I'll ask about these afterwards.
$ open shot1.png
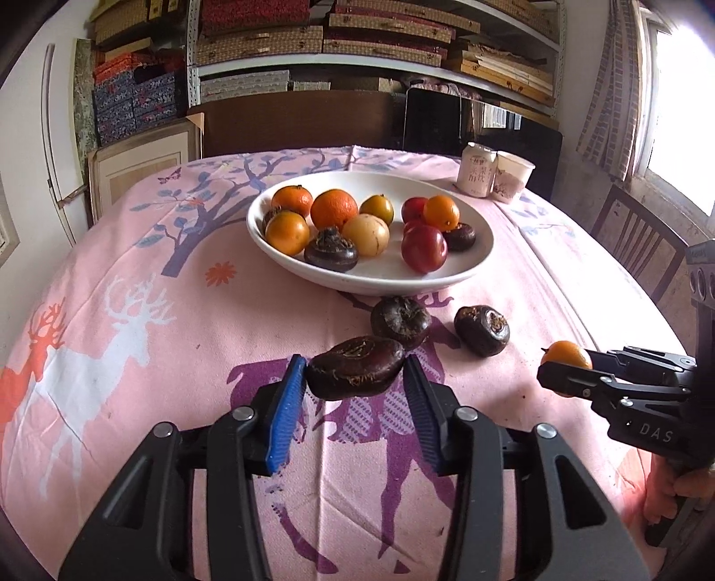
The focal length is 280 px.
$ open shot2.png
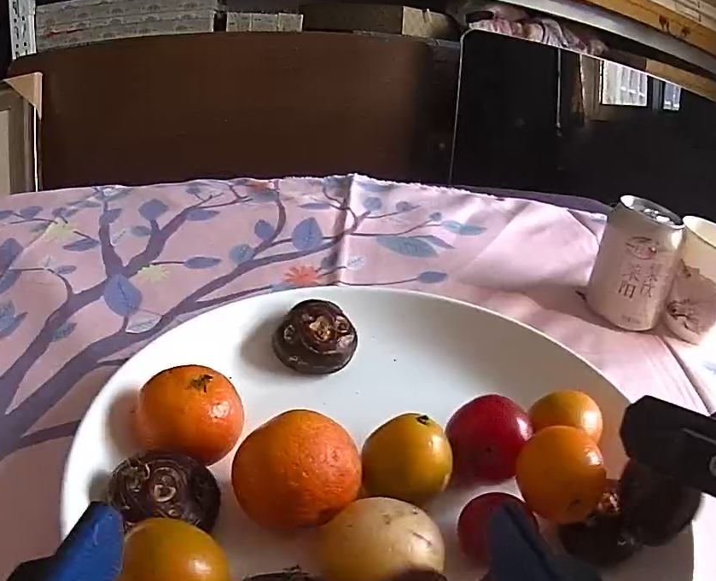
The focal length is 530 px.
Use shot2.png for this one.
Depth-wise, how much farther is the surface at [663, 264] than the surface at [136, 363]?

11.9 centimeters

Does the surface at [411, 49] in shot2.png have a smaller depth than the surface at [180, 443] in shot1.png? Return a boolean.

False

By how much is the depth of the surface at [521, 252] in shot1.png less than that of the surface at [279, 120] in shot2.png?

74.6 centimeters

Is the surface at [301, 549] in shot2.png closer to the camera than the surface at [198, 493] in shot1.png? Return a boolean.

False

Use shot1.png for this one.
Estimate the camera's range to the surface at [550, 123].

103.2 centimeters

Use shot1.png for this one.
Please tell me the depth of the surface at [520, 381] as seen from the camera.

17.0 centimeters

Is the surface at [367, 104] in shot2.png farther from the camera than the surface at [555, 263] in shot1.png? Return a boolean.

True

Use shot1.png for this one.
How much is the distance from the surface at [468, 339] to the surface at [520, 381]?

5.4 centimeters

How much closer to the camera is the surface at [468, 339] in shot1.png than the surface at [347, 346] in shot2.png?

8.7 centimeters

